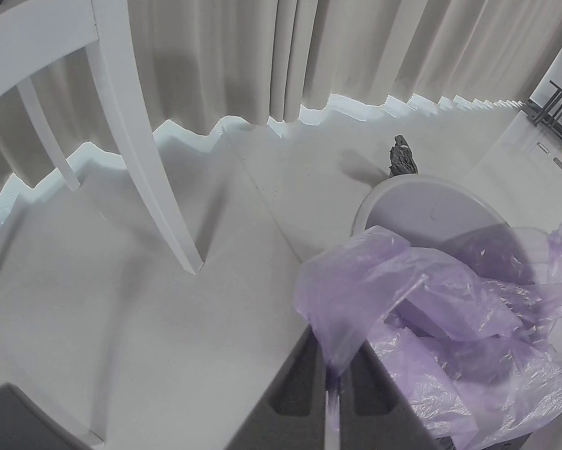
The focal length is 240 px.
Need depth of pixel (207, 47) from the camera. (Unit: centimeters) Number only. 40.7
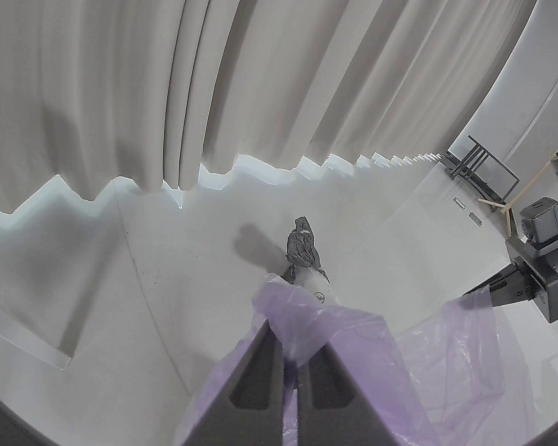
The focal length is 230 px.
Need depth of pixel (113, 228) from the camera. (Unit: centimeters) Number only. 44.9
